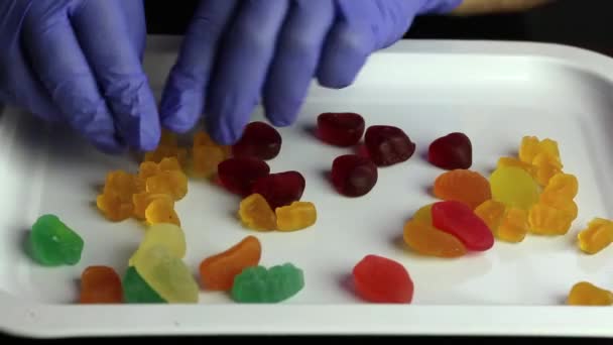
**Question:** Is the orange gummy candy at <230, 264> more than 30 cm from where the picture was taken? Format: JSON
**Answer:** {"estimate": true}

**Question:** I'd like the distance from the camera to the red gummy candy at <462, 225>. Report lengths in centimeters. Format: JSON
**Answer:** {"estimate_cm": 52.4}

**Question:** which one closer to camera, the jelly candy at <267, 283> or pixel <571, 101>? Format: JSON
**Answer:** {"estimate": "jelly candy at <267, 283>"}

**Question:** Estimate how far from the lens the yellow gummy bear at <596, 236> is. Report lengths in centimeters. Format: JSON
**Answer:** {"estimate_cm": 52.4}

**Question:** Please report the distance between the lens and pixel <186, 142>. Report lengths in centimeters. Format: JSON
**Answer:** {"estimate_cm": 58.0}

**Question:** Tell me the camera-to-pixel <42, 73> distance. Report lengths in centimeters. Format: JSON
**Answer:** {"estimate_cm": 51.6}

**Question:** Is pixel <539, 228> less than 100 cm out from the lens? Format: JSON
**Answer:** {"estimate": true}

